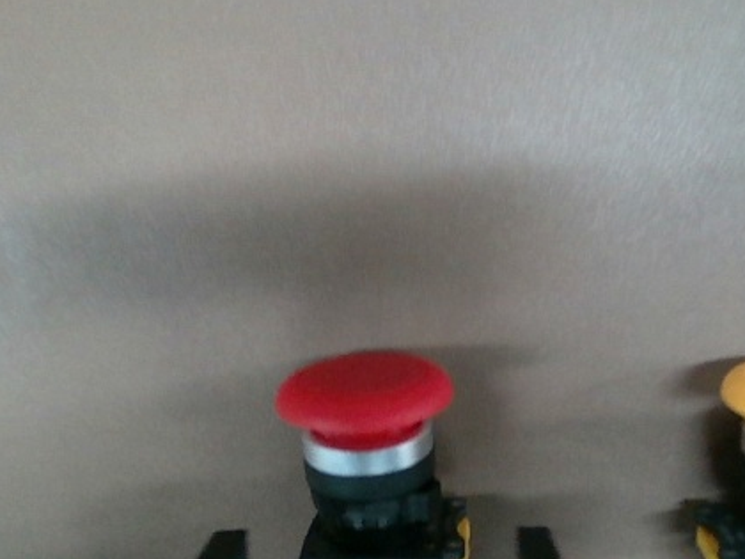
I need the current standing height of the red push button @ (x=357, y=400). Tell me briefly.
I'd say 28 millimetres.
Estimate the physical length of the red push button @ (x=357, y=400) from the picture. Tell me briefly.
Approximately 37 millimetres.
